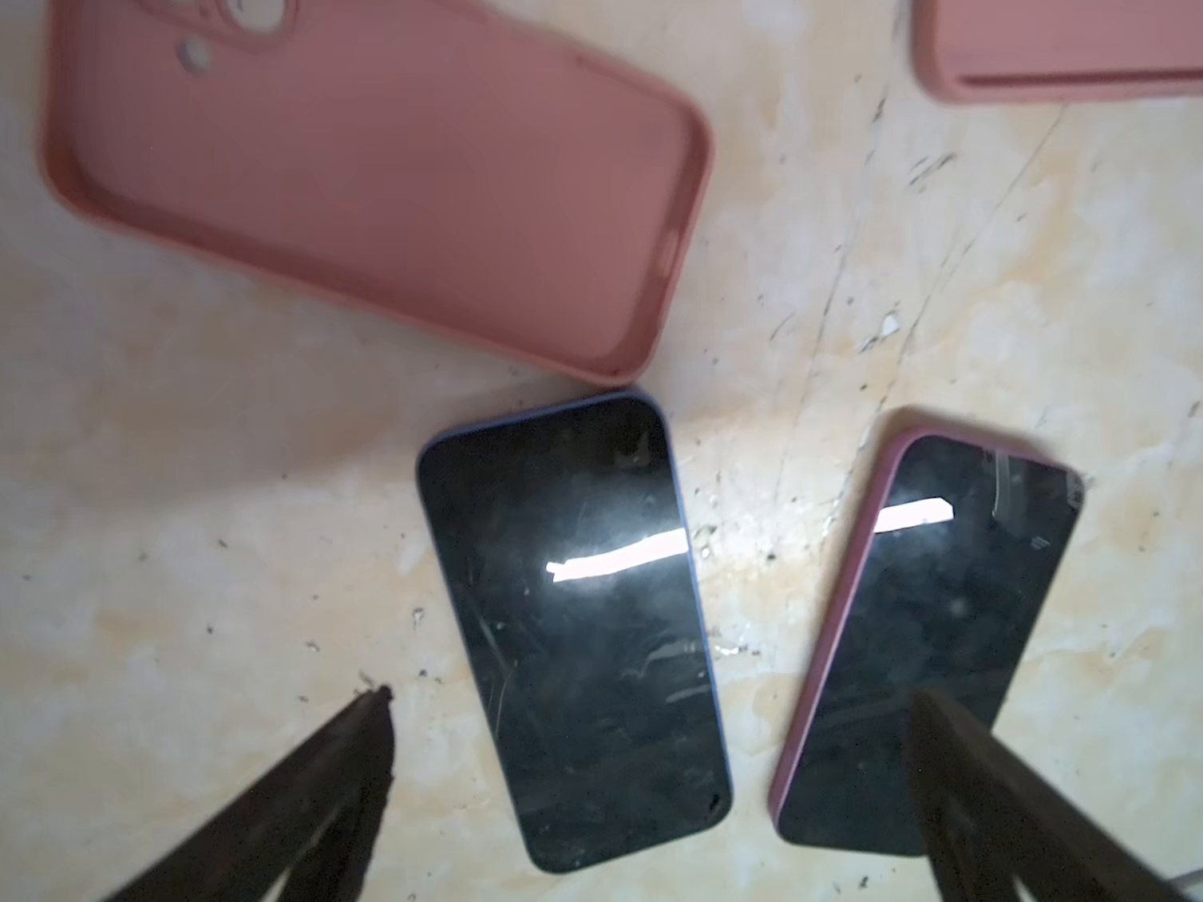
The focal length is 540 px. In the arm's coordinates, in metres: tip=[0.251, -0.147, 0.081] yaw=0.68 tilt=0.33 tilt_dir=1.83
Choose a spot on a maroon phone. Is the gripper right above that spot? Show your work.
Maroon phone: pixel (927, 641)
Where the gripper would land: (612, 554)
Gap right in the picture ≈ 0.108 m
Gap up in the picture ≈ -0.036 m
Picture right, in the arm's axes = (cos(yaw), sin(yaw)) = (cos(0.68), sin(0.68)) = (0.778, 0.629)
Picture up, in the arm's axes = (-sin(yaw), cos(yaw)) = (-0.629, 0.778)
Move = gap right * picture right + gap up * picture up = 0.108 * (0.778, 0.629) + (-0.036) * (-0.629, 0.778) = (0.107, 0.040) m
Goal = tip + move = (0.251, -0.147) + (0.107, 0.040) = (0.358, -0.107) m
Distance to move = sqrt(0.107^2 + 0.040^2) = 0.114 m
Lined up (within 0.02 m)? 0.114 >= 0.02, so no
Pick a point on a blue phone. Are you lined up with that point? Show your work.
Blue phone: pixel (577, 633)
Where the gripper would land: (612, 554)
Gap right in the picture ≈ -0.010 m
Gap up in the picture ≈ -0.024 m
Picture right, in the arm's axes = (cos(yaw), sin(yaw)) = (cos(0.68), sin(0.68)) = (0.778, 0.629)
Picture up, in the arm's axes = (-sin(yaw), cos(yaw)) = (-0.629, 0.778)
Move = gap right * picture right + gap up * picture up = -0.010 * (0.778, 0.629) + (-0.024) * (-0.629, 0.778) = (0.007, -0.025) m
Goal = tip + move = (0.251, -0.147) + (0.007, -0.025) = (0.258, -0.172) m
Distance to move = sqrt(0.007^2 + (-0.025)^2) = 0.026 m
Lined up (within 0.02 m)? 0.026 >= 0.02, so no
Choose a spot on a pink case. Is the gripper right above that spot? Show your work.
Pink case: pixel (370, 184)
Where the gripper would land: (612, 554)
Gap right in the picture ≈ -0.062 m
Gap up in the picture ≈ 0.099 m
Picture right, in the arm's axes = (cos(yaw), sin(yaw)) = (cos(0.68), sin(0.68)) = (0.778, 0.629)
Picture up, in the arm's axes = (-sin(yaw), cos(yaw)) = (-0.629, 0.778)
Move = gap right * picture right + gap up * picture up = -0.062 * (0.778, 0.629) + 0.099 * (-0.629, 0.778) = (-0.111, 0.038) m
Goal = tip + move = (0.251, -0.147) + (-0.111, 0.038) = (0.140, -0.109) m
Distance to move = sqrt((-0.111)^2 + 0.038^2) = 0.117 m
Lined up (within 0.02 m)? 0.117 >= 0.02, so no
